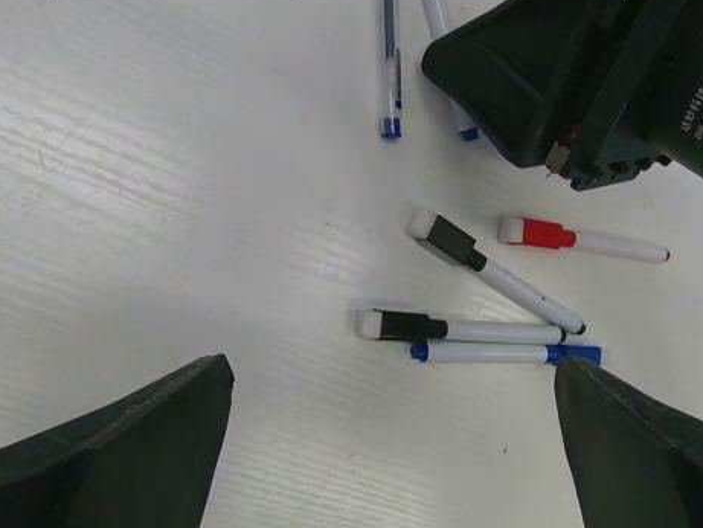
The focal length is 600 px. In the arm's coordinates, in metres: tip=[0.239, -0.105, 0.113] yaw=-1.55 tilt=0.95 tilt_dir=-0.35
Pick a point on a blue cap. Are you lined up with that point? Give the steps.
Blue cap: pixel (389, 124)
Where the gripper would land if it went straight down: (286, 338)
Offset right in the image ≈ 0.043 m
Offset up in the image ≈ 0.089 m
Image right, in the arm's axes = (cos(yaw), sin(yaw)) = (cos(-1.55), sin(-1.55)) = (0.021, -1.000)
Image up, in the arm's axes = (-sin(yaw), cos(yaw)) = (1.000, 0.021)
Move = offset right × image right + offset up × image up = 0.043 × (0.021, -1.000) + 0.089 × (1.000, 0.021) = (0.090, -0.041) m
Goal = tip + move = (0.239, -0.105) + (0.090, -0.041) = (0.329, -0.146) m
Length of the move = √(0.090² + (-0.041)²) = 0.099 m
Lined up (within 0.02 m)? 0.099 ≥ 0.02, so no
